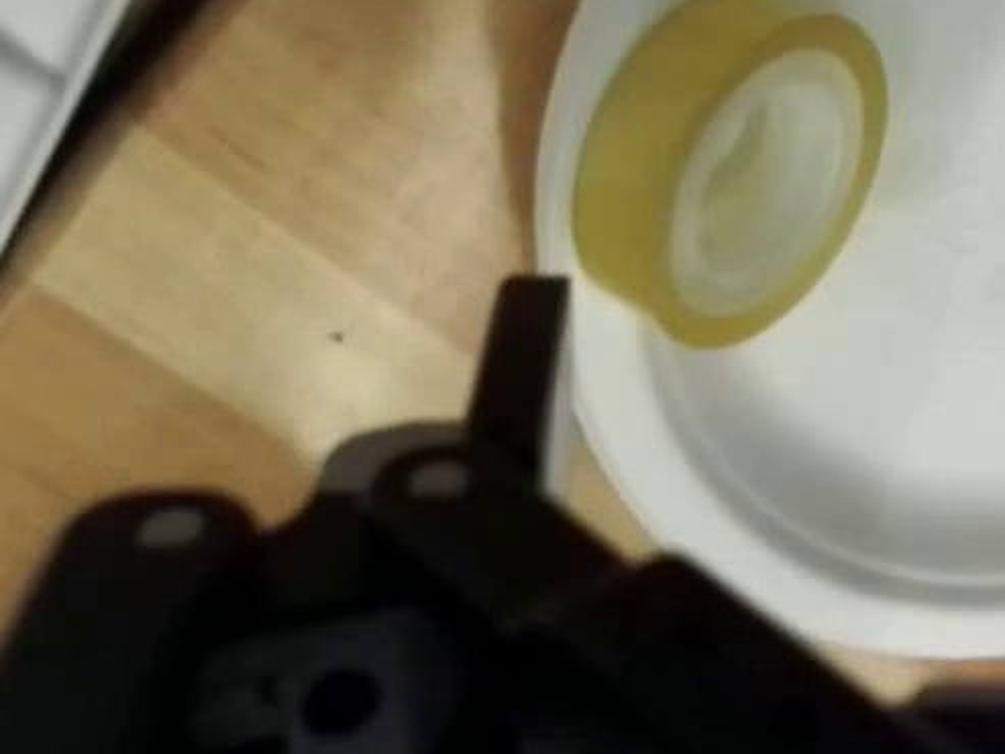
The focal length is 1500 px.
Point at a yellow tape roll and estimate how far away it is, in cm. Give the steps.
Location: (734, 137)
Endpoints: (651, 314), (803, 9)
Apparent size = sqrt((803 - 651)**2 + (314 - 9)**2) = 341 px
Physical size ~ 4.3 cm
Distance = focal length * physical size / apparent size = 1500 * 4.3 / 341 = 18.9 cm
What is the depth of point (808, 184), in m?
0.20
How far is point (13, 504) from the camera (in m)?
0.21
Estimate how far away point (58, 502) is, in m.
0.22
